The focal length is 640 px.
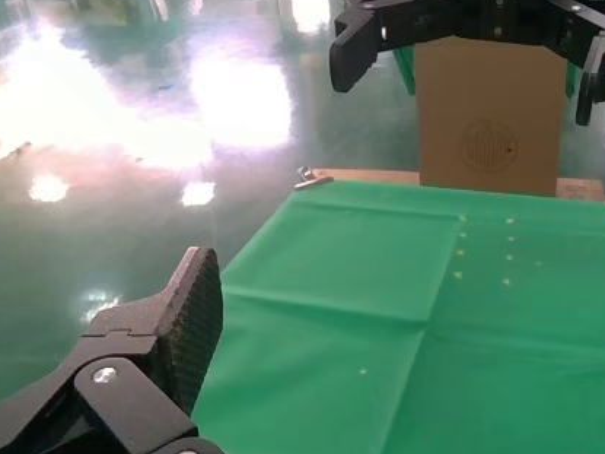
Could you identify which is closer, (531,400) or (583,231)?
(531,400)

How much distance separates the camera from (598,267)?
0.830m

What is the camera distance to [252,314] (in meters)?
0.841

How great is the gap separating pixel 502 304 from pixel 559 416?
186 millimetres

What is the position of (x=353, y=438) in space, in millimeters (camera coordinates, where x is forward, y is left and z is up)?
(658, -54, -221)

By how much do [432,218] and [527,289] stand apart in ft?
0.719

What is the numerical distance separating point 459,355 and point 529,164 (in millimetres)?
1068

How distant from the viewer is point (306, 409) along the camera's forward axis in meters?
0.698

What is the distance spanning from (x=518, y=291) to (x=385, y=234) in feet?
0.758

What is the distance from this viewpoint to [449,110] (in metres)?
1.634

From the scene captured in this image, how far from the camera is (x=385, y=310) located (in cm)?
82.0

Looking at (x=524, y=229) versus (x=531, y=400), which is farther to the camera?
(x=524, y=229)

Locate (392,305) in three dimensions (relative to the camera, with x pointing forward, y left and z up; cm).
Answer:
(82.5, -12.0, -10.3)

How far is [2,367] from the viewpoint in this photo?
1.950 m

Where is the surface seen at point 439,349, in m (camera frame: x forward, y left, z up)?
(0.746, -0.165, -0.147)

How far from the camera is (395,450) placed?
0.638 meters

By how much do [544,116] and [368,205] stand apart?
0.780m

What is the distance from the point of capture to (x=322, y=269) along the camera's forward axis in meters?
0.907

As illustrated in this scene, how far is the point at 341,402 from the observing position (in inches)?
27.53

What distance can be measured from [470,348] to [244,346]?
10.83 inches
